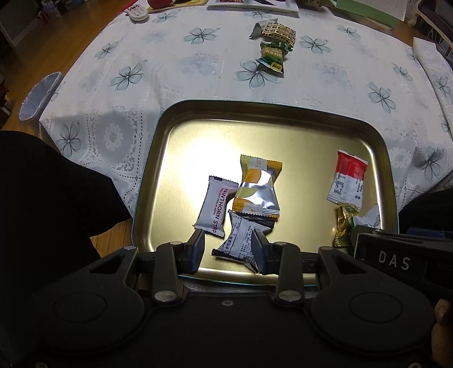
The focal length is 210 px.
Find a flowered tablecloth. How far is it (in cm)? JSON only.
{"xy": [158, 70], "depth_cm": 33.0}
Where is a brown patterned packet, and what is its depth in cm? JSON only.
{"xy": [279, 32], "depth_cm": 33.4}
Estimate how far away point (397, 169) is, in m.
0.251
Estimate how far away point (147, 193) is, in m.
0.238
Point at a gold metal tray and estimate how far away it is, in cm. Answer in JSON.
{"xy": [175, 141], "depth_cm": 26.8}
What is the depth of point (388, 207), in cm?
21.3
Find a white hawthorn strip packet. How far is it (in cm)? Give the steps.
Location: (215, 206)
Opposite edges: (208, 233), (225, 179)
Size in the image = √((225 − 208)² + (233 − 179)²) = 57 px
True size ≈ 6.4 cm
Depth = focal length × true size ÷ size in the image = 210 × 6.4 ÷ 57 = 23.6 cm
